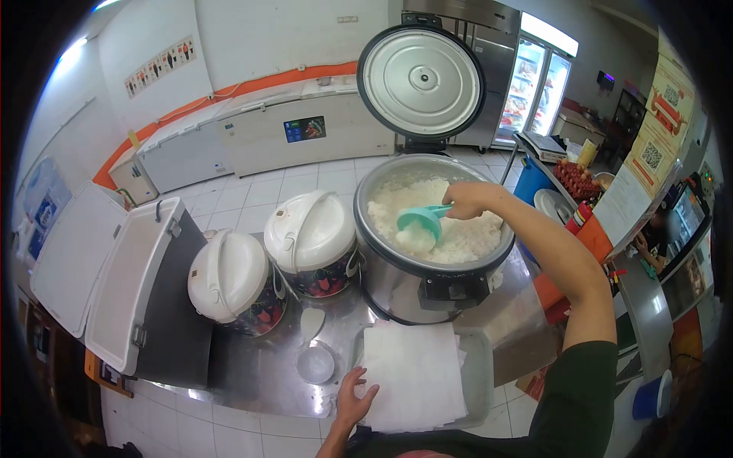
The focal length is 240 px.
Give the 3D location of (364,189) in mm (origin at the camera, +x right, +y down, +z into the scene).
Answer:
(-15, -113, 509)

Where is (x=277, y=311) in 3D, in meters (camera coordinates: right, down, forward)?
(-0.262, 0.197, 0.600)

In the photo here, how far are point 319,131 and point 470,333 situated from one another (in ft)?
7.575

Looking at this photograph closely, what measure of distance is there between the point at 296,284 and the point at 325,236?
151mm

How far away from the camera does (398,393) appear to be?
508 millimetres

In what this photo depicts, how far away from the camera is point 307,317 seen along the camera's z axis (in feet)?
2.146

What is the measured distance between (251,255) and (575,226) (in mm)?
1439

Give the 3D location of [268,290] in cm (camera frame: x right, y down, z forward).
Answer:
(-25.6, 12.3, 53.9)

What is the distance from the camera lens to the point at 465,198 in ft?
1.184

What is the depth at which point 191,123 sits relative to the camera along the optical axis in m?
1.992

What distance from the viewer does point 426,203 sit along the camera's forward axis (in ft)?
2.109

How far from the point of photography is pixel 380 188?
58.9 centimetres

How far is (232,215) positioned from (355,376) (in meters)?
2.206

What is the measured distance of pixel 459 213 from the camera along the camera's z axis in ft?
1.254

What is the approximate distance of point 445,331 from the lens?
2.004 ft

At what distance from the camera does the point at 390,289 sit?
595mm

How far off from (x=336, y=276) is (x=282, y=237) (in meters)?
0.173
